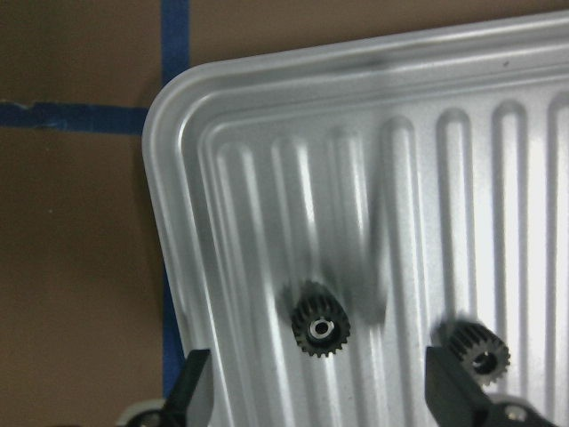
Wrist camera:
<question>how far left or right do the fingers have to go to be in line with the silver ribbed metal tray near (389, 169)</question>
<answer>2.7 cm right.</answer>
<question>Lateral offset, tool tip to the small black toothed bearing gear near (321, 324)?</question>
<answer>0.2 cm right.</answer>
